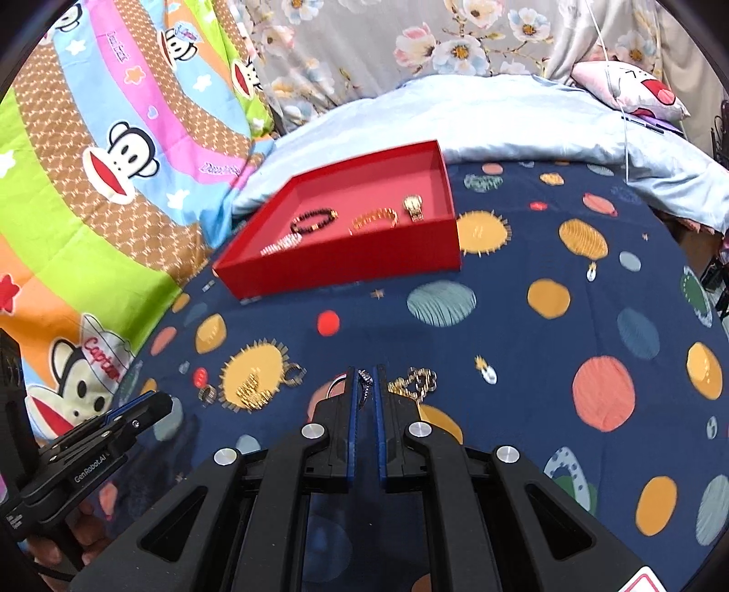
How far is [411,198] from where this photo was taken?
304mm

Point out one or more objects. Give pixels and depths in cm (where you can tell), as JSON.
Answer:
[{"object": "silver ring", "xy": [365, 385]}, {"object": "red tray", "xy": [346, 269], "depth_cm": 23.5}]

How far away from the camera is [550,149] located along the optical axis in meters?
0.300

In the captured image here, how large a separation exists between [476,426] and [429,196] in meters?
0.272

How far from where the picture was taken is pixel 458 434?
0.137 meters

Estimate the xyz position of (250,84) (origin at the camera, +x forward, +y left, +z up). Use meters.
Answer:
(0.740, 0.430, 0.825)

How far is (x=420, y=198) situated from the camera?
298 mm

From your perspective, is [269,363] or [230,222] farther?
[230,222]

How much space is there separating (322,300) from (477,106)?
67.3 cm

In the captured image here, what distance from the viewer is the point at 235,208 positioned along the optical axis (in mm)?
488

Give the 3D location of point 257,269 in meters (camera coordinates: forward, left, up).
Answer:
(0.253, 0.103, 0.035)

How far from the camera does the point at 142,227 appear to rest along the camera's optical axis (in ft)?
1.267

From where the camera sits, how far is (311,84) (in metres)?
0.891

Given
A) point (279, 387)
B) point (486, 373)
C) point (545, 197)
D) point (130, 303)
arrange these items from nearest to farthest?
point (486, 373) < point (279, 387) < point (545, 197) < point (130, 303)

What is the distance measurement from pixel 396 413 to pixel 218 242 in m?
0.507

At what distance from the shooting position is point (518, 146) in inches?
12.46

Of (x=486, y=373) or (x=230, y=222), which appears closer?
(x=486, y=373)

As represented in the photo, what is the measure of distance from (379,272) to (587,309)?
16.8 cm
